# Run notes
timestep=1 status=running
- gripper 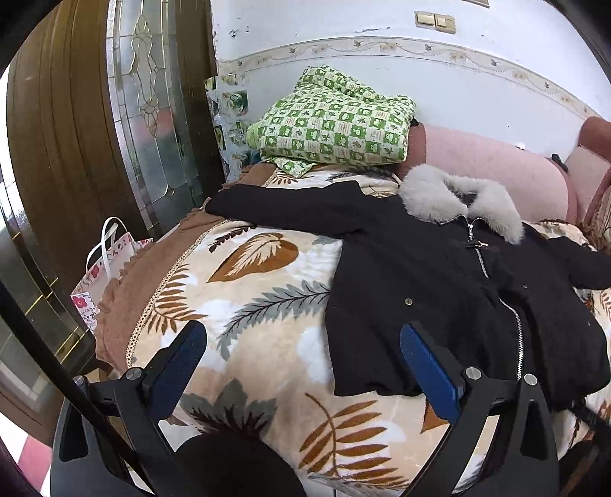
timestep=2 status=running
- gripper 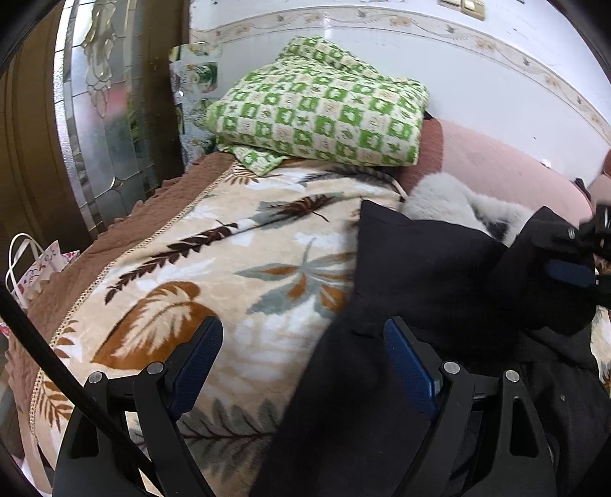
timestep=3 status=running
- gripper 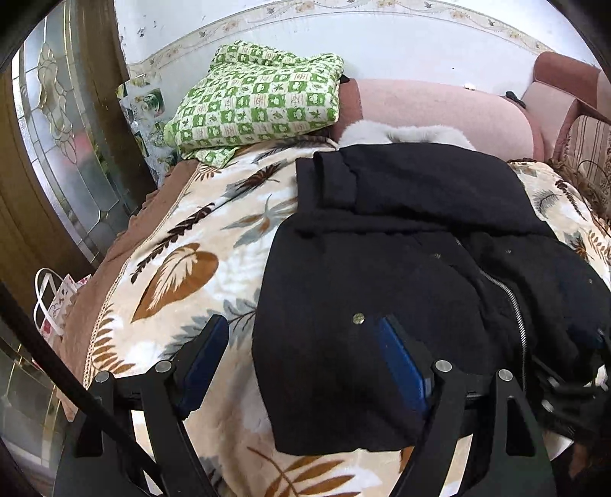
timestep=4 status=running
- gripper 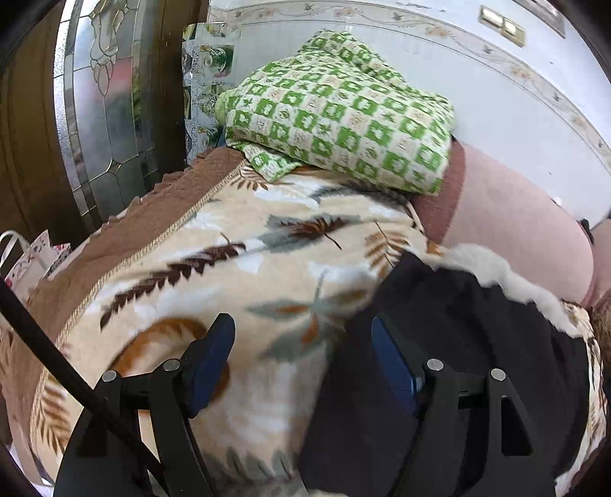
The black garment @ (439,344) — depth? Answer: 0.158 m.
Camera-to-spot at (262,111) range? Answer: 0.422 m.
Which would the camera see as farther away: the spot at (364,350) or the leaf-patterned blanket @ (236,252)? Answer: The leaf-patterned blanket @ (236,252).
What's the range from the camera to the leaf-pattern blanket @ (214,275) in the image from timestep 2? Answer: 0.275 m.
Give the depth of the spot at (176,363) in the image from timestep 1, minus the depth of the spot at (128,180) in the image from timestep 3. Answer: -0.713 m.
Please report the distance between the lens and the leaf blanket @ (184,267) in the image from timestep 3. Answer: 0.314 m.
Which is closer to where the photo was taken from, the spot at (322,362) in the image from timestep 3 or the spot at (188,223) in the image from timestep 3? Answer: The spot at (322,362) in the image from timestep 3.
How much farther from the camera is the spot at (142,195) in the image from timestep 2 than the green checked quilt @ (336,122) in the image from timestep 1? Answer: 0.124 m.
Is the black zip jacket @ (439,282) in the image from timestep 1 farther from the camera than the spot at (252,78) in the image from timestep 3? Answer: No.
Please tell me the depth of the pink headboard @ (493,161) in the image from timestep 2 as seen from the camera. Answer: 0.406 m.
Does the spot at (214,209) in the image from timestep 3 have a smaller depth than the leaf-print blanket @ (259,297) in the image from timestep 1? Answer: No.
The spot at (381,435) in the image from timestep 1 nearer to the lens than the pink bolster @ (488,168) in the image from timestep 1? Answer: Yes.
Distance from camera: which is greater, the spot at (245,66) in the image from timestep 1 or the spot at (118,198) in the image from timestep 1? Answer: The spot at (245,66) in the image from timestep 1.
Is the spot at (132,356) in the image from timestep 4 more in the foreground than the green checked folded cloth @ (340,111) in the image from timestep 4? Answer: Yes.
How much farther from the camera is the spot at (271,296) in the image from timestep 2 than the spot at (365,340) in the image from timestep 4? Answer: 0.074 m.
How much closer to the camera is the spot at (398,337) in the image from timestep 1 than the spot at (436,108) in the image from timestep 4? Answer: 0.165 m.
